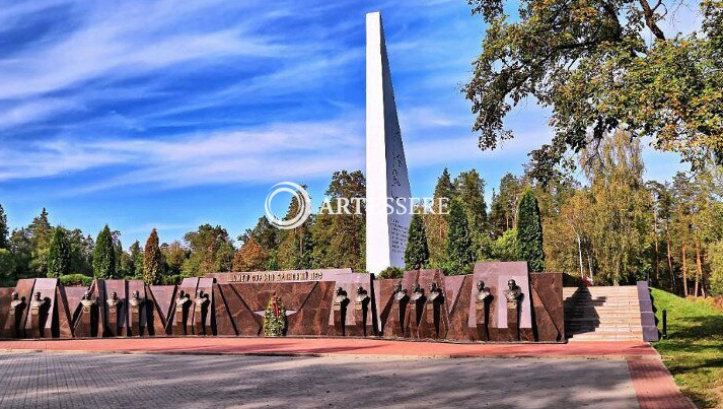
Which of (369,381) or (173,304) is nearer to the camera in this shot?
(369,381)

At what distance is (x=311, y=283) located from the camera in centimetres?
2189

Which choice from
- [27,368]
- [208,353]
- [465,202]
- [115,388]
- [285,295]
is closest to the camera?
[115,388]

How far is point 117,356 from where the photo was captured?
17.0 meters

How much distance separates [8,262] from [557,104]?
4365cm

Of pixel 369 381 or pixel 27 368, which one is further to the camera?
pixel 27 368

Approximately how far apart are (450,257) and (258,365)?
2160cm

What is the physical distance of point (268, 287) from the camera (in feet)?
73.8

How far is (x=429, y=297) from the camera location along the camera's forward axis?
19.1 m

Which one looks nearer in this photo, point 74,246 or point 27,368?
point 27,368

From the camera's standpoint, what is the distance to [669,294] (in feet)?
106

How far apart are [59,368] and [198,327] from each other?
8855 millimetres

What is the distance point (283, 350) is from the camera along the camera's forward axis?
17.2 m

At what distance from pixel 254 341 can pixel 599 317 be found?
39.0 feet

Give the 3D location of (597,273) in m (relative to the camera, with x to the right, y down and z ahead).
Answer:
(17.98, 5.25, 45.28)

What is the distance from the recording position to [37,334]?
2322 cm

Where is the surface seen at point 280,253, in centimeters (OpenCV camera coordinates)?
(-970, 582, 7093)

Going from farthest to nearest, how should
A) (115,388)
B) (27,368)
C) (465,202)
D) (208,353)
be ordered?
(465,202)
(208,353)
(27,368)
(115,388)

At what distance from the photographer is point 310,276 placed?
912 inches

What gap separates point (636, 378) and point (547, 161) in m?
4.95

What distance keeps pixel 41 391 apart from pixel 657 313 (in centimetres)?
2271

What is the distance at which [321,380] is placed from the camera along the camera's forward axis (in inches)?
460

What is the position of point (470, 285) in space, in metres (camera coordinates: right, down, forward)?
(3.43, 2.56, 18.76)
